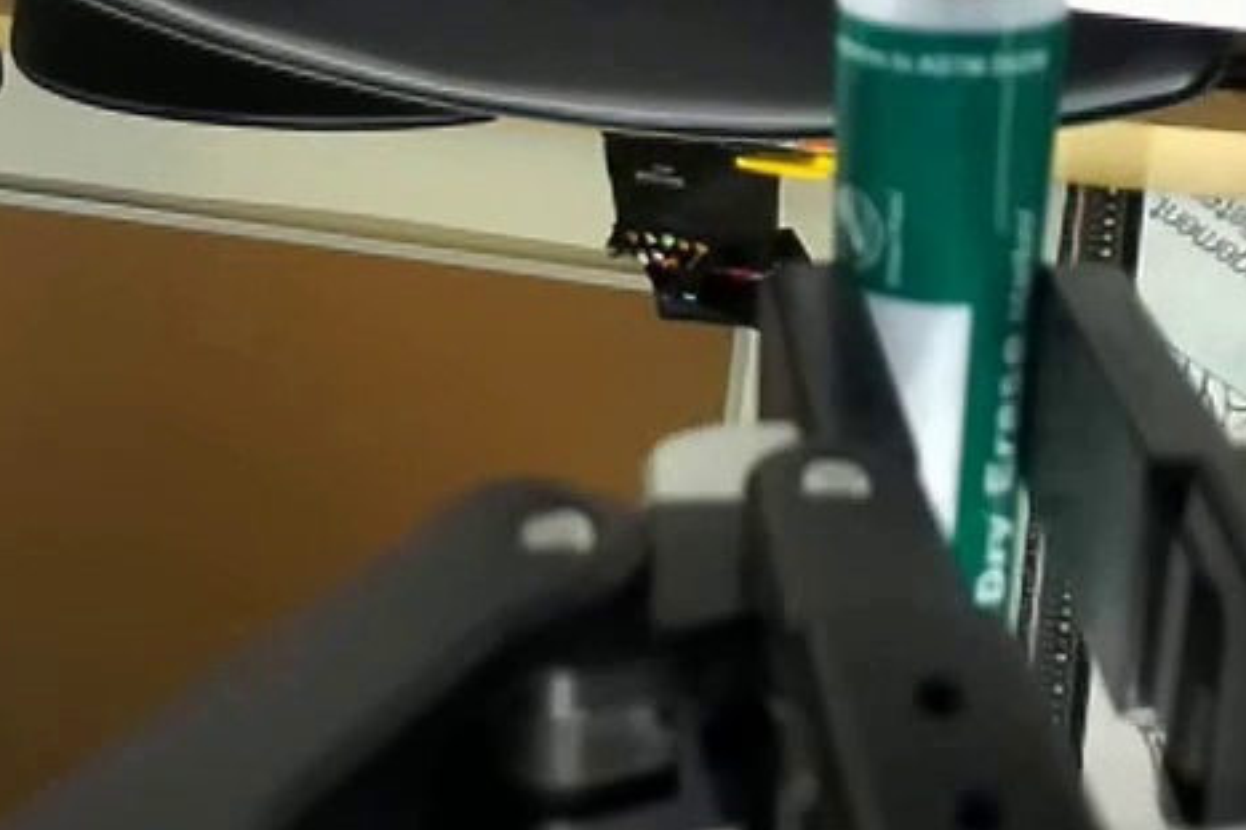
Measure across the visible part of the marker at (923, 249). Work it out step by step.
Real size ~ 1.6 cm
Edge pixels: (839, 246), (1039, 255)
Size in pixels = sqrt((1039 - 839)**2 + (255 - 246)**2) = 200 px
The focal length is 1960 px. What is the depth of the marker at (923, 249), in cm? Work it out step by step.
Distance from the camera = focal length * real size / size in pixels = 1960 * 1.6 / 200 = 15.7 cm
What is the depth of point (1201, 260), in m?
2.281
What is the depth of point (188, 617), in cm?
267.1
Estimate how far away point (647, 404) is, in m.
2.516
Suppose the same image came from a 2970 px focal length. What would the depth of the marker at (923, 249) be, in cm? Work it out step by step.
Distance from the camera = focal length * real size / size in pixels = 2970 * 1.6 / 200 = 23.8 cm
